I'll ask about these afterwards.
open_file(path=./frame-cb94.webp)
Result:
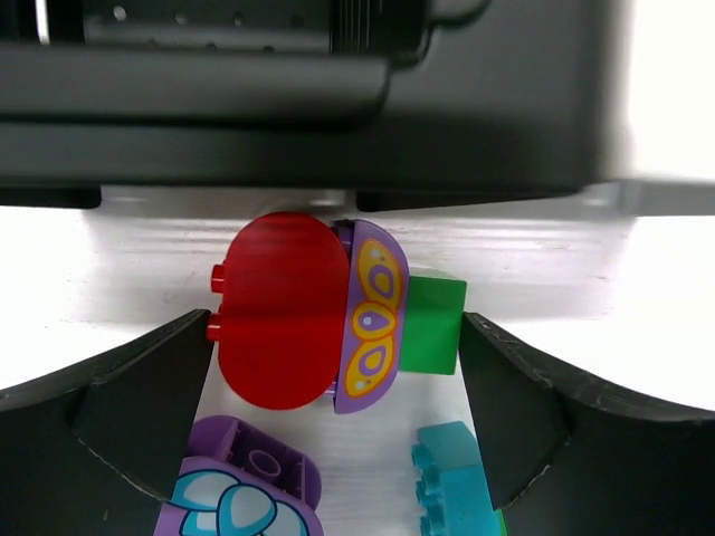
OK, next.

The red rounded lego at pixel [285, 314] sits 136 millimetres from the camera.
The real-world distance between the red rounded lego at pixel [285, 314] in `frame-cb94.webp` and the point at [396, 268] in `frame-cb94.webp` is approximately 37 millimetres.
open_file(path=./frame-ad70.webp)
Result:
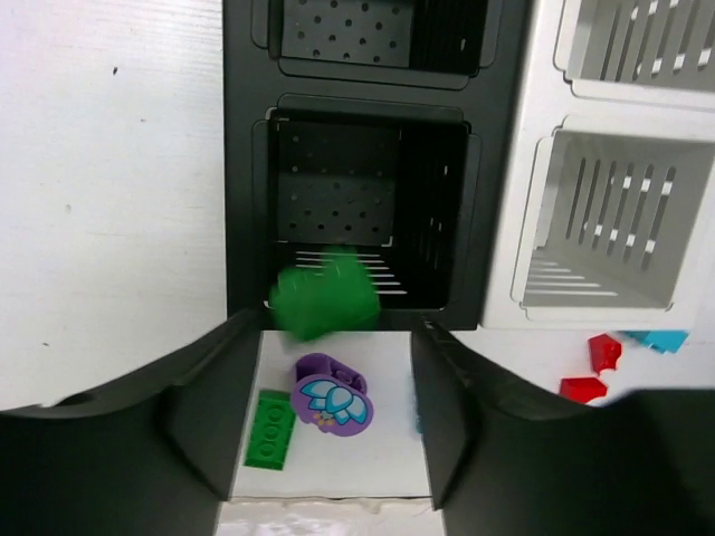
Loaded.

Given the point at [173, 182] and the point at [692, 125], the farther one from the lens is the point at [173, 182].
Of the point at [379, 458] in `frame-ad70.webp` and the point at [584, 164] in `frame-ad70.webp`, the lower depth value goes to the point at [584, 164] in `frame-ad70.webp`.
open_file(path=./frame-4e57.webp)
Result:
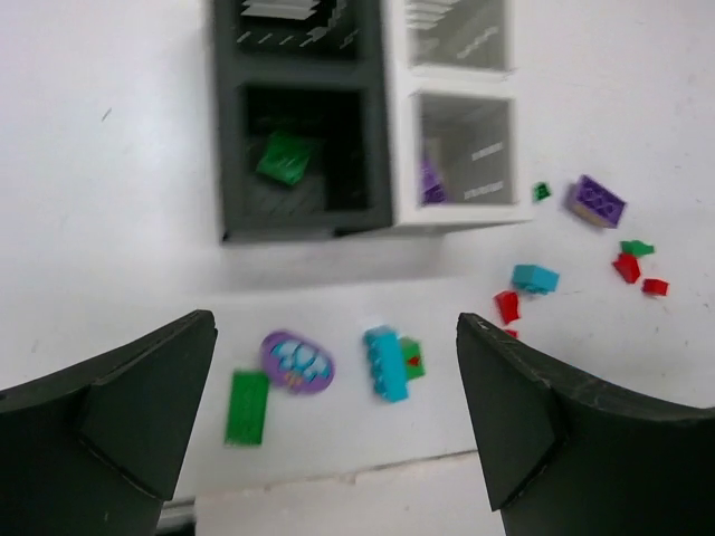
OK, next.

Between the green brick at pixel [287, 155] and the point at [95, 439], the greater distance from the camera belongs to the green brick at pixel [287, 155].
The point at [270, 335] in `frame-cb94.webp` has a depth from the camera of 137 millimetres.
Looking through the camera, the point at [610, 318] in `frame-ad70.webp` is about 197 millimetres away.
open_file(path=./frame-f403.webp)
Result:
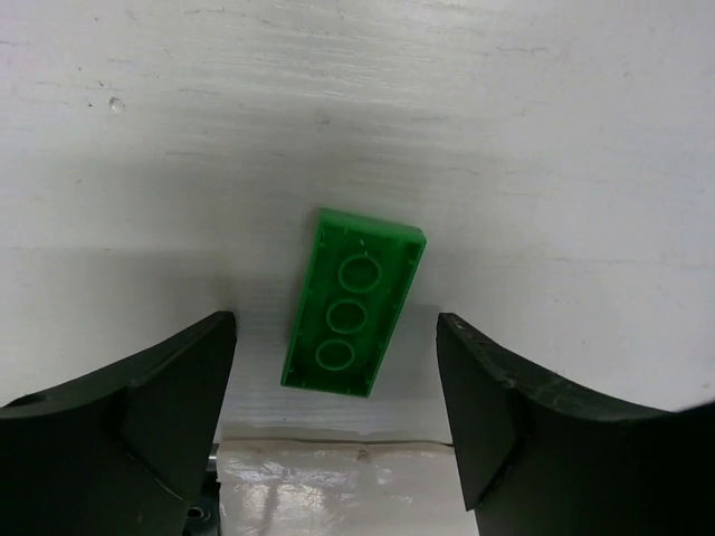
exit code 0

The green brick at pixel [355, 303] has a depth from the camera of 137 millimetres.
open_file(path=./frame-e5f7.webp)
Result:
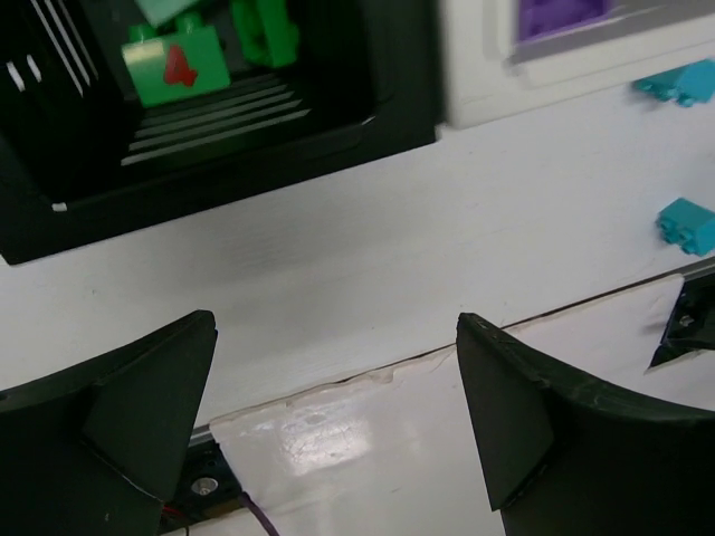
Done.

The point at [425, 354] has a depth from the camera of 349 millimetres.
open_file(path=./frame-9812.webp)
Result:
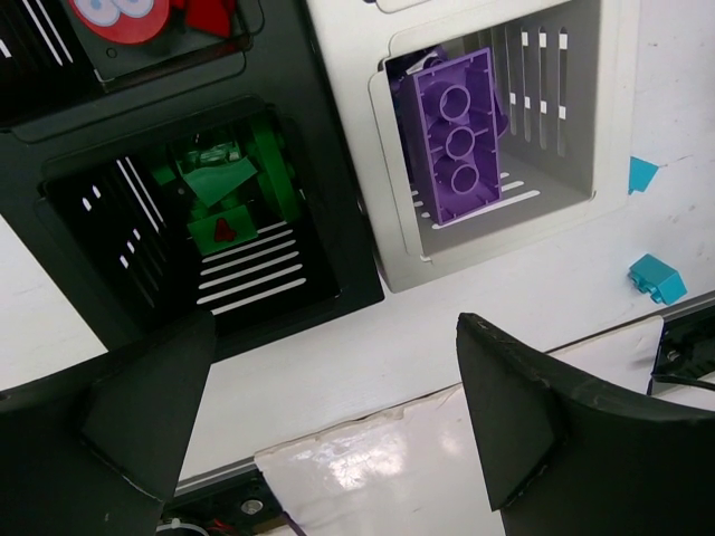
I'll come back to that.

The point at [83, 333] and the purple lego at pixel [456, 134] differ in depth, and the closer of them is the purple lego at pixel [456, 134].
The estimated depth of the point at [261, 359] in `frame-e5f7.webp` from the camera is 305 millimetres.
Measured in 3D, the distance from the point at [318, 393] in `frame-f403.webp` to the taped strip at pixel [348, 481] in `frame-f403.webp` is 52 millimetres.
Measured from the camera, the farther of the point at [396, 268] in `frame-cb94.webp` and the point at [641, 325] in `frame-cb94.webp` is the point at [641, 325] in `frame-cb94.webp`.
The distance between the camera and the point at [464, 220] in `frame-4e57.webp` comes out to 294 millimetres.
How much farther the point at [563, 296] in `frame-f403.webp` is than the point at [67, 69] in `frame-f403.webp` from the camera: 45 millimetres.
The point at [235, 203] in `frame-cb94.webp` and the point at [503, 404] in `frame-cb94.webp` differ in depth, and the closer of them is the point at [503, 404] in `frame-cb94.webp`.
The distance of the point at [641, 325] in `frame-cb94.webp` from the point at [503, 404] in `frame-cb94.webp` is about 118 millimetres.
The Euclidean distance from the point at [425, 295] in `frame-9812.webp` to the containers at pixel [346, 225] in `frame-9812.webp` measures 203 millimetres.
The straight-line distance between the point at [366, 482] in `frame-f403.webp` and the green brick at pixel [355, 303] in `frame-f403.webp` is 103 millimetres.
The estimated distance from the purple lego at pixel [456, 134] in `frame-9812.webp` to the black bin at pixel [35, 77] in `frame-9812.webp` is 158 millimetres.
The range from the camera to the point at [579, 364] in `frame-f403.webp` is 173 millimetres.
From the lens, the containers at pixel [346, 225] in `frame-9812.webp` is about 159 millimetres away.
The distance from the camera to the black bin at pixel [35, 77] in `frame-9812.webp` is 154 millimetres.
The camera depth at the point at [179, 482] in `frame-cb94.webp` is 140 millimetres.
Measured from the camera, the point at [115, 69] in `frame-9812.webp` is 208 millimetres away.
